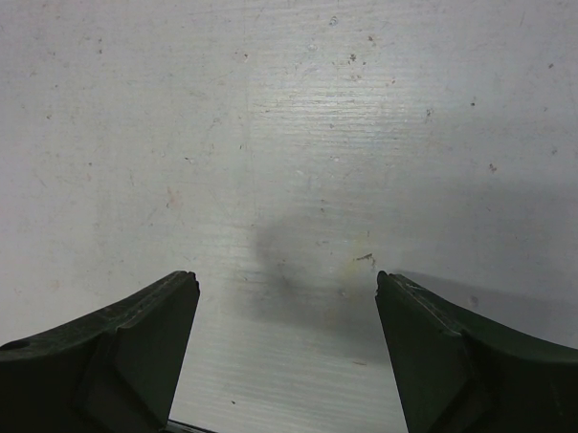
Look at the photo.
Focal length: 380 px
is pixel 551,280 nearer to camera compared to pixel 70,394
1. Yes 2. No
Answer: 2
Pixel 15,379 and pixel 421,426: distance?
1. 0.046 m 2. 0.094 m 3. 0.022 m
Answer: 2
As seen in the photo, which lies farther from the camera: pixel 421,426 or pixel 432,137?
1. pixel 421,426 2. pixel 432,137
Answer: 2
What's the range from the camera to pixel 15,379?
1. 0.052 m 2. 0.025 m
Answer: 1
distance camera pixel 289,237
1. 0.084 m 2. 0.121 m 3. 0.174 m
Answer: 3
